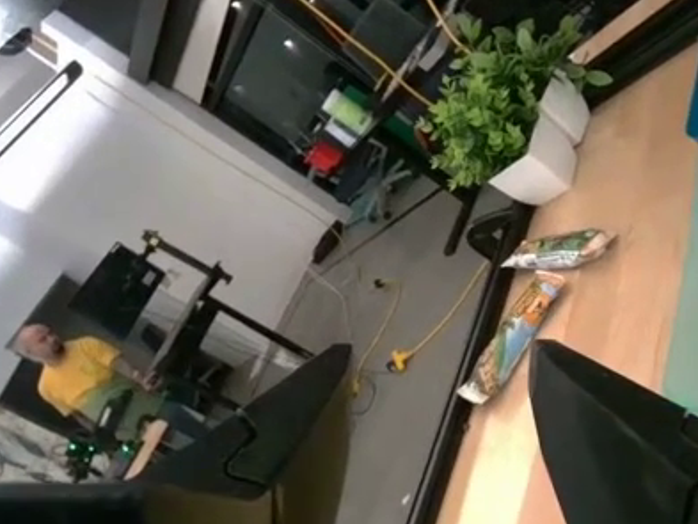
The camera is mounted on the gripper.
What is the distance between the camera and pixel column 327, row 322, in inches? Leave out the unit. 172.9
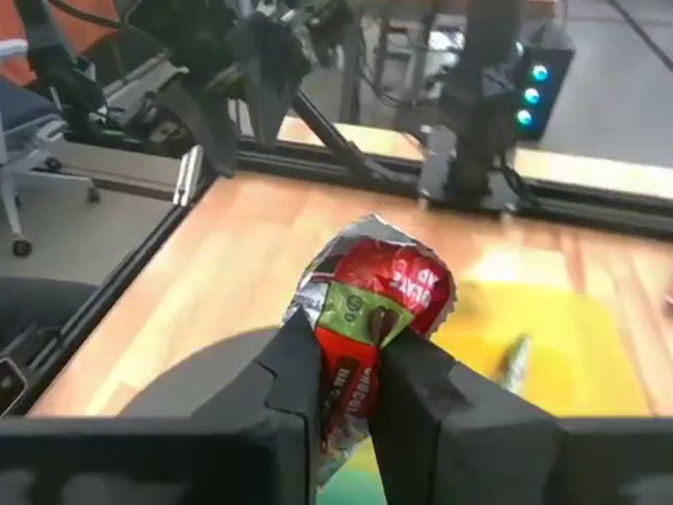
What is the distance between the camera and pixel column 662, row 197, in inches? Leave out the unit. 24.7
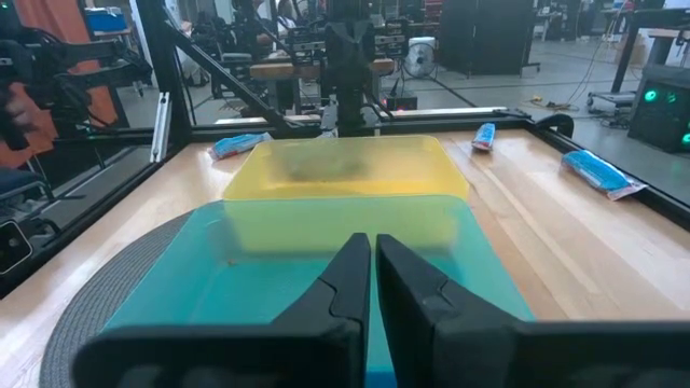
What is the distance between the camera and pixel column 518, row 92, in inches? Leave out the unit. 171.9
